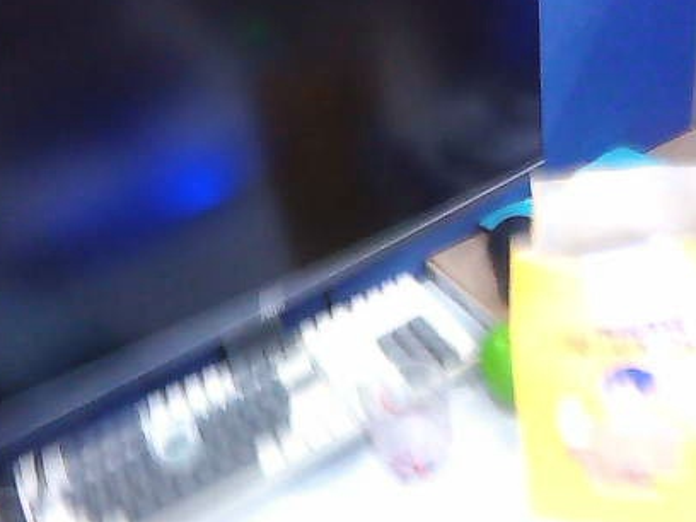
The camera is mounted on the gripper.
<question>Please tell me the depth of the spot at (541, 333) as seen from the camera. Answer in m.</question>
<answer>0.522 metres.</answer>
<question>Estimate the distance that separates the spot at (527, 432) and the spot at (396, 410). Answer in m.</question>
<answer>0.131 metres.</answer>
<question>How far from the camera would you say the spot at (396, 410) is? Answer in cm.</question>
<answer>67.6 centimetres.</answer>
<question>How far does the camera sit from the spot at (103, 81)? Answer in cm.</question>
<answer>51.6 centimetres.</answer>
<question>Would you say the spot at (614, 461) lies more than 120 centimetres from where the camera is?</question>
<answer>No.</answer>
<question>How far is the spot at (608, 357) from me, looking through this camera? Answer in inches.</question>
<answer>20.5 inches.</answer>
